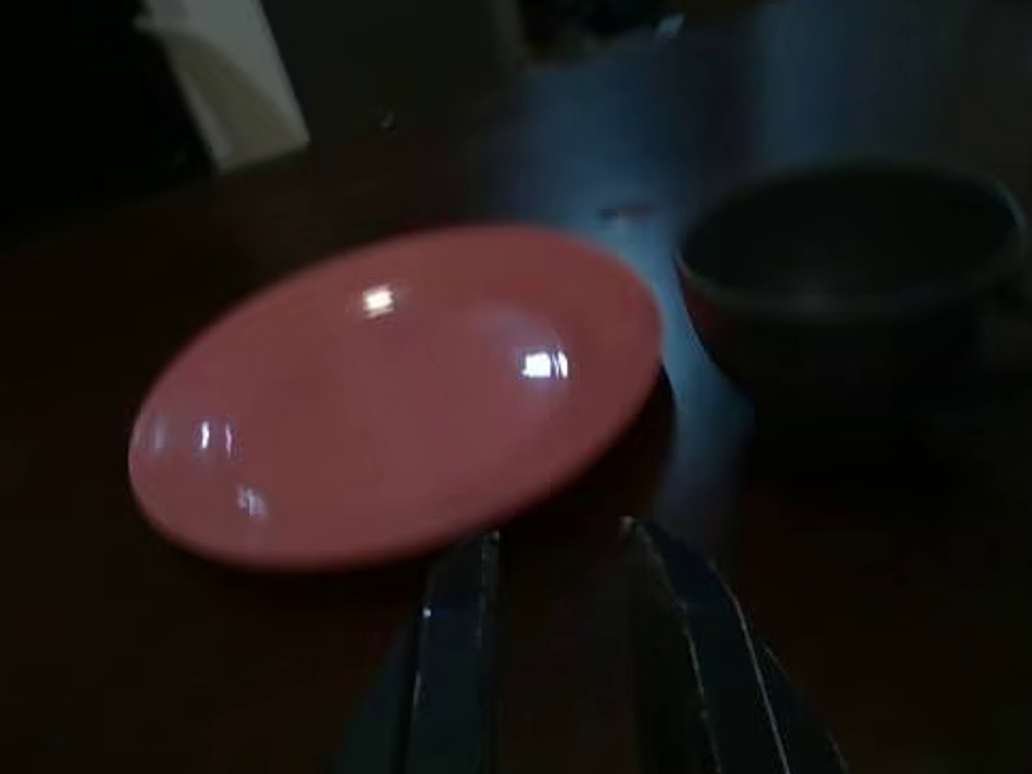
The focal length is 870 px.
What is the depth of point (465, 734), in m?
0.070
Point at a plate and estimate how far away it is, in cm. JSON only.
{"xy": [536, 335], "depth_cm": 35.2}
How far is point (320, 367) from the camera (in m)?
0.377
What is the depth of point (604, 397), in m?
0.294
